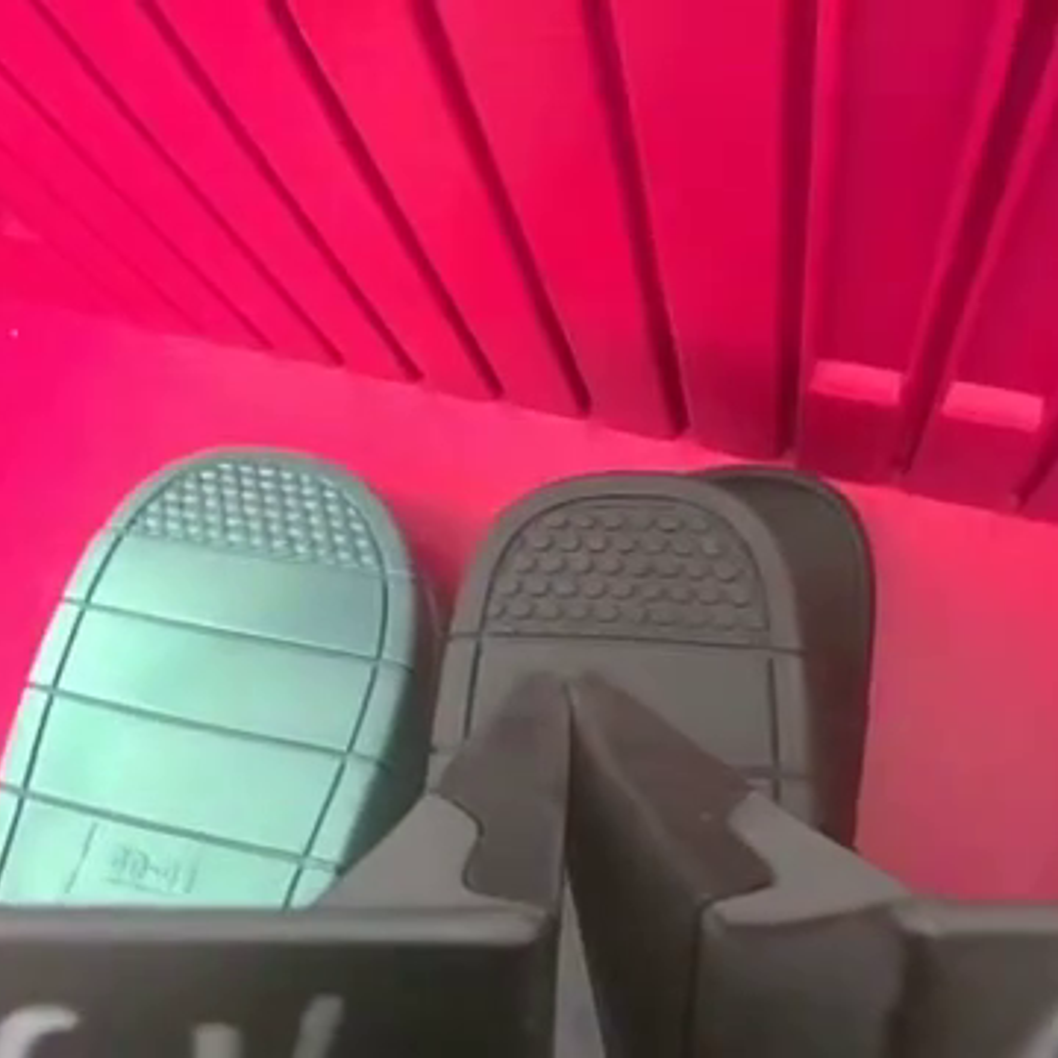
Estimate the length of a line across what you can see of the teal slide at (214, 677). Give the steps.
Physical size ≈ 10.1 cm
Edges: (30, 676), (418, 680)
Size in the image = √((418 − 30)² + (680 − 676)²) = 388 px
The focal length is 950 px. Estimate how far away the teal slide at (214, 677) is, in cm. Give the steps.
Depth = focal length × physical size ÷ size in the image = 950 × 10.1 ÷ 388 = 24.7 cm
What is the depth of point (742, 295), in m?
0.213
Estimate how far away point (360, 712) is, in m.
0.233
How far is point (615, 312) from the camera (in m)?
0.241
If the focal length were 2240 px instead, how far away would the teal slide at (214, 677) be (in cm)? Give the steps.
Depth = focal length × physical size ÷ size in the image = 2240 × 10.1 ÷ 388 = 58.3 cm
